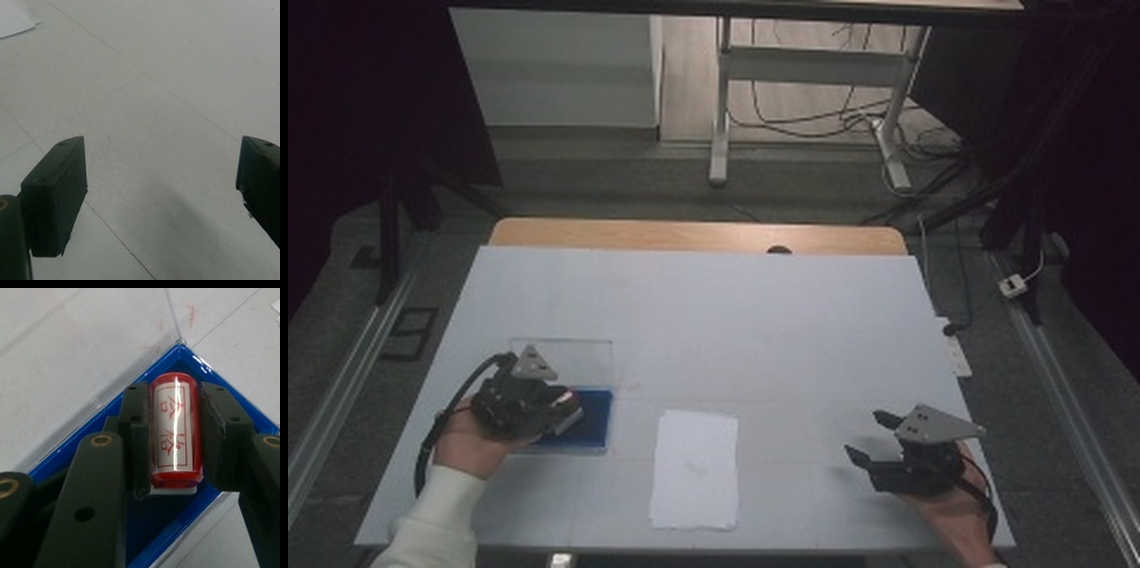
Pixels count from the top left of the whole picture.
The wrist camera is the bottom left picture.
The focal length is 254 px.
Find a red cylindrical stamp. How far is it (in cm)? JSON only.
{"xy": [175, 430], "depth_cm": 10.2}
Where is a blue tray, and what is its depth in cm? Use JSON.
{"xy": [260, 421], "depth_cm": 14.7}
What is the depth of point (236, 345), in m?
0.18
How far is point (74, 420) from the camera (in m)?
0.17
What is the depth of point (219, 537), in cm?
14.8
